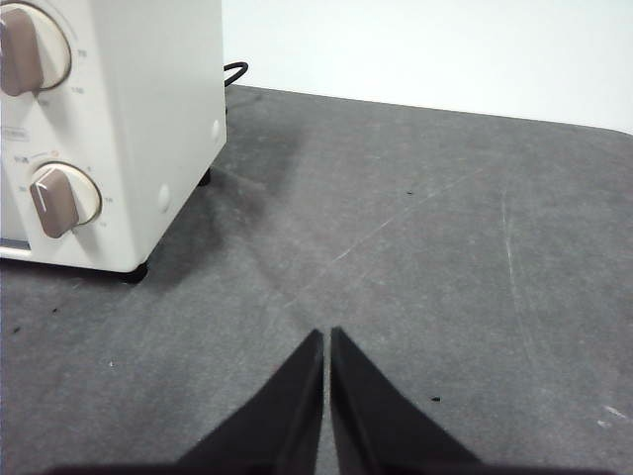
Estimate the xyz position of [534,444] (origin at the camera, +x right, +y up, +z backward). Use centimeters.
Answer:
(10.6, -10.6, -22.7)

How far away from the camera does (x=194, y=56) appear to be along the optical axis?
1.009 ft

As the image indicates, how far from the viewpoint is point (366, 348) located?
270 millimetres

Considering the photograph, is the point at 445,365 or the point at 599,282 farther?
the point at 599,282

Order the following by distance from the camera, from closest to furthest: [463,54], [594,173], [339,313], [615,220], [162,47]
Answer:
1. [162,47]
2. [339,313]
3. [615,220]
4. [594,173]
5. [463,54]

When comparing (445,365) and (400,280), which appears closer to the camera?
(445,365)

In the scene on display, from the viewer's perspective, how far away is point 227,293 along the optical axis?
0.298 m

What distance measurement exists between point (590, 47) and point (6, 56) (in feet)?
2.177

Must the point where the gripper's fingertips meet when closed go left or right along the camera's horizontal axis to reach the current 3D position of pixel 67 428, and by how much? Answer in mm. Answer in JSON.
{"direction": "left", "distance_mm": 123}

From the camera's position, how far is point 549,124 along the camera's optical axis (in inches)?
26.22

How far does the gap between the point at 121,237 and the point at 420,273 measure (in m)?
0.207

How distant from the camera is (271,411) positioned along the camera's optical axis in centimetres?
8.0

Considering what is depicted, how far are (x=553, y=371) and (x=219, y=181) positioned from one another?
1.027ft

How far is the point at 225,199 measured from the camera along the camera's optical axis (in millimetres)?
397

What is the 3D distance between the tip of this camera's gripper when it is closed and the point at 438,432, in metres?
0.053

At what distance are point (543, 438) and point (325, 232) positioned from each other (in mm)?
209

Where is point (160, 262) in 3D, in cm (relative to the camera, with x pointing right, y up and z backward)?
(-11.6, -1.9, -31.8)

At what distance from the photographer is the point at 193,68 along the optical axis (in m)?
0.308

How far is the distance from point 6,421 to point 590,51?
2.371ft

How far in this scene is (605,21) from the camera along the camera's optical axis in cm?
57.7

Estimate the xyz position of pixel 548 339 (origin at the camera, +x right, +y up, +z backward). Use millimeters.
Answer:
(145, -67, -290)

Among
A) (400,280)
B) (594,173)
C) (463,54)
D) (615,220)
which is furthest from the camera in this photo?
(463,54)

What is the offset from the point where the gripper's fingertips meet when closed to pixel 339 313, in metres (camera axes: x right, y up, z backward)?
(0.009, -0.021, -0.170)

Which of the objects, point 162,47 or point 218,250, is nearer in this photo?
point 162,47

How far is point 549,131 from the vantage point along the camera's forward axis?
63.9 centimetres

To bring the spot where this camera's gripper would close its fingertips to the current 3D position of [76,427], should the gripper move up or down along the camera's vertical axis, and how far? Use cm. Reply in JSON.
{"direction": "down", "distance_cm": 6.2}

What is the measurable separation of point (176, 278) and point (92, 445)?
12.0 centimetres
